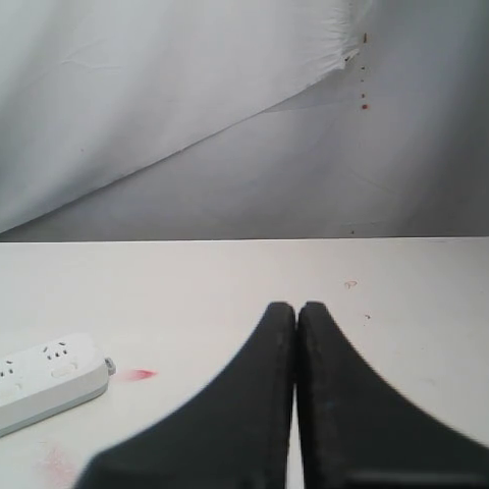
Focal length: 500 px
left-right and up-down from the tool axis to the power strip (metres; positive means right and up): [-0.22, -0.19]
fingers to the power strip forward along the gripper's pointing direction (metres): 0.23
